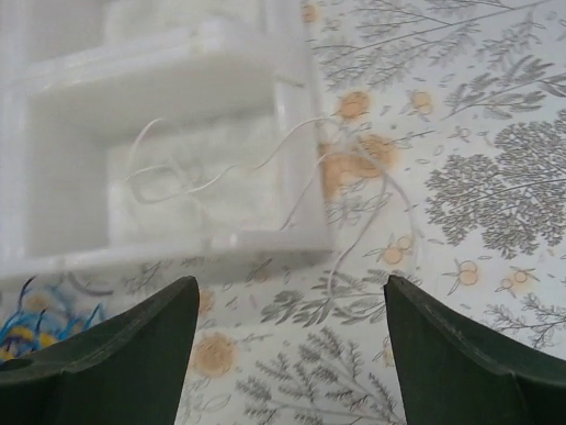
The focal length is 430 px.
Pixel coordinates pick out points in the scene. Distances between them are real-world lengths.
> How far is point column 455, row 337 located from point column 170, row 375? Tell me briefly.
0.076 m
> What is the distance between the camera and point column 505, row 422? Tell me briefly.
About 0.064 m from the camera.
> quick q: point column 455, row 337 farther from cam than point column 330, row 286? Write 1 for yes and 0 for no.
0
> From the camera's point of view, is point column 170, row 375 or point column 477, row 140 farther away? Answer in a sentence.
Point column 477, row 140 lies farther out.
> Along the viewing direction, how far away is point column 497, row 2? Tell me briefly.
Depth: 0.288 m.
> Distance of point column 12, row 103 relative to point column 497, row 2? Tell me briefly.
approx 0.321 m
